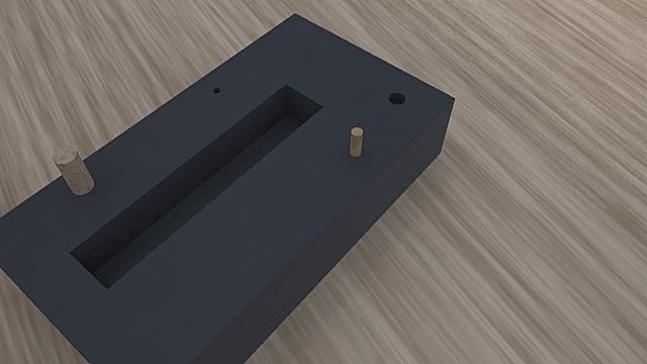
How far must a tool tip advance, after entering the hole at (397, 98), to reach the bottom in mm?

approx. 7 millimeters

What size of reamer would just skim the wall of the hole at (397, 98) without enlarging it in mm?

approx. 9 millimeters

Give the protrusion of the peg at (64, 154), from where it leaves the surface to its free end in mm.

approx. 22 millimeters

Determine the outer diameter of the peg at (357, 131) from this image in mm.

approx. 5 millimeters

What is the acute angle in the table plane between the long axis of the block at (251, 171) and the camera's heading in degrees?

approx. 40 degrees

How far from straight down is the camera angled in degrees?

approx. 37 degrees

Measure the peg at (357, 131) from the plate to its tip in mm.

approx. 15 millimeters

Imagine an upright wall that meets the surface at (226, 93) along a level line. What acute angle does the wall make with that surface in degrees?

approx. 90 degrees

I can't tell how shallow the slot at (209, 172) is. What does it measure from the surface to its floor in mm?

approx. 23 millimeters

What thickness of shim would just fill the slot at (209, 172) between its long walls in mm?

approx. 26 millimeters

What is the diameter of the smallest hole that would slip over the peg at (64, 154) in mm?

approx. 10 millimeters

